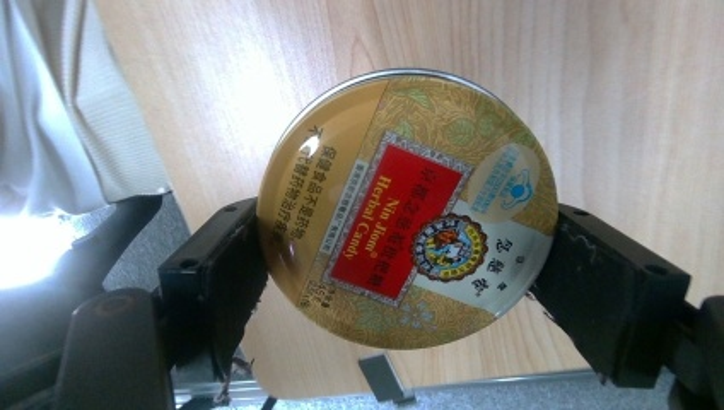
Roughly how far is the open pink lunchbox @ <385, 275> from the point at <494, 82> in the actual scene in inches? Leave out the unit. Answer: no open pink lunchbox in view
Depth-wise, the point at <405, 245> or the point at <236, 166>: which comes first? Answer: point at <405, 245>
Give the pixel coordinates of the round gold candy tin. Answer: <408, 205>
